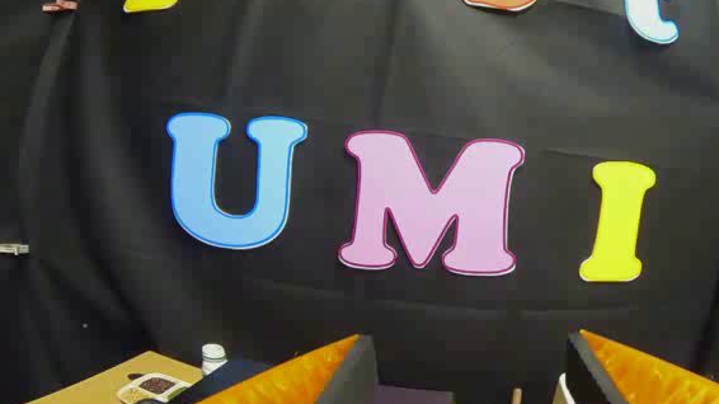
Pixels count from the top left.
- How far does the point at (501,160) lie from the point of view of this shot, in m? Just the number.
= 0.808
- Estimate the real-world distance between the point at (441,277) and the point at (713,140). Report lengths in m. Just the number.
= 0.774
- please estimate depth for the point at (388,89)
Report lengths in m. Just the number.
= 0.838
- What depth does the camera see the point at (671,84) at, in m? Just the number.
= 0.749
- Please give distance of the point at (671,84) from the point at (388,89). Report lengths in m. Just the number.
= 0.685
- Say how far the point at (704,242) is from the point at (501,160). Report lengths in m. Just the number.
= 0.575
